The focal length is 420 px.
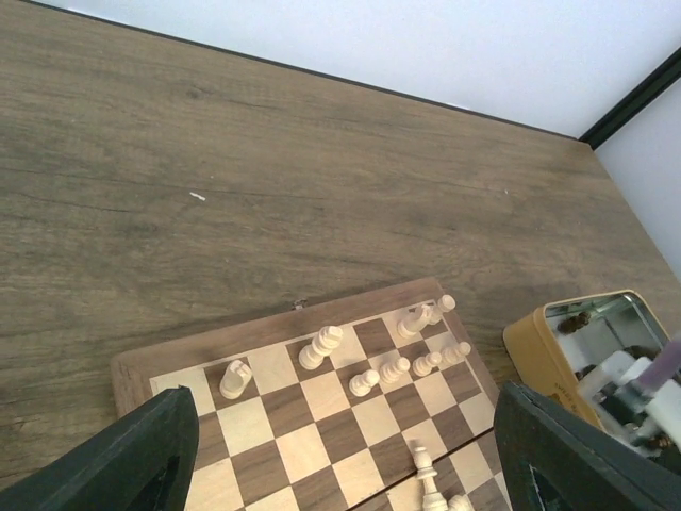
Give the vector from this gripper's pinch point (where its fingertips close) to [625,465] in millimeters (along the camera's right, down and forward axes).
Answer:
(39, -6, -37)

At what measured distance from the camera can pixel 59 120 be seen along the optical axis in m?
0.372

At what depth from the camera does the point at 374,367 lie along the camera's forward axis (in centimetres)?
33.3

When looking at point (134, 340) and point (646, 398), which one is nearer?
point (646, 398)

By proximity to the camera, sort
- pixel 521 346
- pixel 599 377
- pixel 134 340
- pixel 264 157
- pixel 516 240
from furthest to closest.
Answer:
pixel 516 240 > pixel 264 157 > pixel 521 346 > pixel 134 340 > pixel 599 377

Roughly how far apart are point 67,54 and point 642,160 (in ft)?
2.973

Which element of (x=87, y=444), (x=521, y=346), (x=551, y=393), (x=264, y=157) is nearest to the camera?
(x=87, y=444)

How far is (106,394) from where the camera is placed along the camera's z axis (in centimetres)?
27.3

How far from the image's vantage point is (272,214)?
41.0 cm

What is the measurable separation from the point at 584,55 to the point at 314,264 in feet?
2.000

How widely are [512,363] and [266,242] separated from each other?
0.277m

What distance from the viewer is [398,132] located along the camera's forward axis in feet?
1.883

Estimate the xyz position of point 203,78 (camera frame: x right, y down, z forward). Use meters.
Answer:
(-0.163, -0.209, 0.479)

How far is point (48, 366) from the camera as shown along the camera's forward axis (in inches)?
10.57

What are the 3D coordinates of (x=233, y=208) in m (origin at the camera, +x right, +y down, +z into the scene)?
(-0.106, -0.048, 0.395)

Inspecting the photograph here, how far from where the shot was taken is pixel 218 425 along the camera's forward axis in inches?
10.50

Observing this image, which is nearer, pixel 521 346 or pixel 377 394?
pixel 377 394

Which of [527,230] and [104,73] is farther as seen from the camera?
[527,230]

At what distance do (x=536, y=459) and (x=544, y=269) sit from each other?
20.06 inches

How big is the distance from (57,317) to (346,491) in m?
0.230

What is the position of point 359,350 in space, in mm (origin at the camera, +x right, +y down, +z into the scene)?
(12, 74, 337)

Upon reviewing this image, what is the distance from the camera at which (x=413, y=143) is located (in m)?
0.575

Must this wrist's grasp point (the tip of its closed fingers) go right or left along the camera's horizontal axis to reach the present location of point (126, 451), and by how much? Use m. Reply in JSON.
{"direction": "left", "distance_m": 0.035}

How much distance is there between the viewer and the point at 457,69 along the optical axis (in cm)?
65.3

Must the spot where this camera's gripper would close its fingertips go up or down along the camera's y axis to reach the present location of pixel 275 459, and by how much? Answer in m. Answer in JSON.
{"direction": "down", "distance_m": 0.095}

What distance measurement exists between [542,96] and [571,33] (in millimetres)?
118

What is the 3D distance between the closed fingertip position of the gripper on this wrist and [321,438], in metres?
0.213
